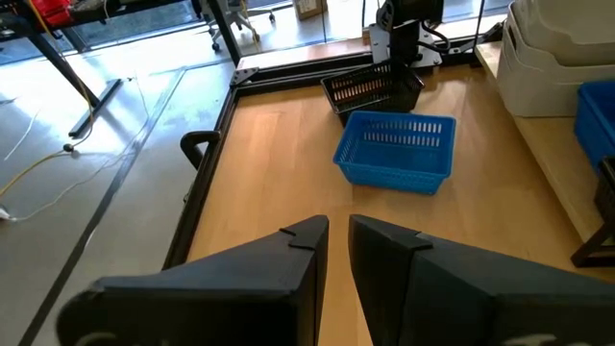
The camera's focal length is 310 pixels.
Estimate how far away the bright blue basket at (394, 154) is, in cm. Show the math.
Real span ~ 12.0 cm
Edge pixels: (390, 188), (397, 113)
Apparent span = sqrt((397 - 390)**2 + (188 - 113)**2) = 75 px
Distance = focal length * real span / apparent span = 310 * 12.0 / 75 = 49.6 cm
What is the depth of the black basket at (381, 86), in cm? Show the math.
Real span ~ 17.4 cm
Edge pixels: (331, 104), (420, 79)
Apparent span = sqrt((420 - 331)**2 + (104 - 79)**2) = 92 px
Distance = focal length * real span / apparent span = 310 * 17.4 / 92 = 58.6 cm
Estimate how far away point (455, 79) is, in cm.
62.7
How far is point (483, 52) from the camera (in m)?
0.58
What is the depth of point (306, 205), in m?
0.49
